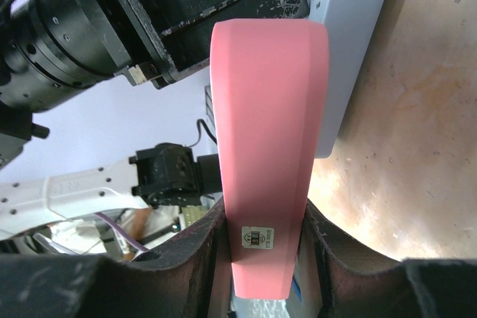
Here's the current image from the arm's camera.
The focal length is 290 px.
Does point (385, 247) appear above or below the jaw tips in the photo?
below
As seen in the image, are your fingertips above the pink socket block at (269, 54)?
no
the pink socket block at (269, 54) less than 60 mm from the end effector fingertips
no
